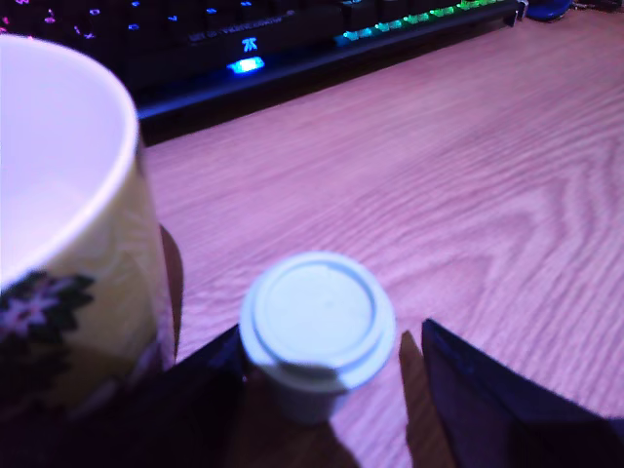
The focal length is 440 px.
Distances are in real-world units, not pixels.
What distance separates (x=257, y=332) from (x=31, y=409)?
0.140ft

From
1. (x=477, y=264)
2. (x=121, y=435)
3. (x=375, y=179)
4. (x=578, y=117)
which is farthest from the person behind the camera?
(x=578, y=117)

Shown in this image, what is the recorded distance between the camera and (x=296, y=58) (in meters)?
0.220

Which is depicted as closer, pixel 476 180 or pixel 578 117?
pixel 476 180

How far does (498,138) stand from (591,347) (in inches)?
4.64

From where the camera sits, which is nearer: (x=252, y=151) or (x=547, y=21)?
(x=252, y=151)

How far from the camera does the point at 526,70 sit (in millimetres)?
280

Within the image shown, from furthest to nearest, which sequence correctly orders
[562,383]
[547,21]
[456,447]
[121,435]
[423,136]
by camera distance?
[547,21], [423,136], [562,383], [456,447], [121,435]

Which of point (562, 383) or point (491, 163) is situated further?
point (491, 163)

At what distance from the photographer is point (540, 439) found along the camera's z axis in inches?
2.65

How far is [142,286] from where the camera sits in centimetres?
8.9

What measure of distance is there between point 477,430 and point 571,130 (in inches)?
8.10

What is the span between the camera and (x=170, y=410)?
8.2cm

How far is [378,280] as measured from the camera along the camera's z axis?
0.160m

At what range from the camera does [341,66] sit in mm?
242

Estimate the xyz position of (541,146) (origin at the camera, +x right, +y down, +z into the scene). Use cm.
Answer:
(11.5, -4.6, 22.5)

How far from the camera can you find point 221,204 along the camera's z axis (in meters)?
0.180

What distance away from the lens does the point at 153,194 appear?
0.181 meters

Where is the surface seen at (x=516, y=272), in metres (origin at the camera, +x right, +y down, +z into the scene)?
(0.076, 0.013, 0.167)

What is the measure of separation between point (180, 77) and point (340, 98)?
89mm

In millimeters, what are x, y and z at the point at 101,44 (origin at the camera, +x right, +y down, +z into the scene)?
(-88, -80, 182)

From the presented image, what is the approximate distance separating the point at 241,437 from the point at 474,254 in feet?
0.354
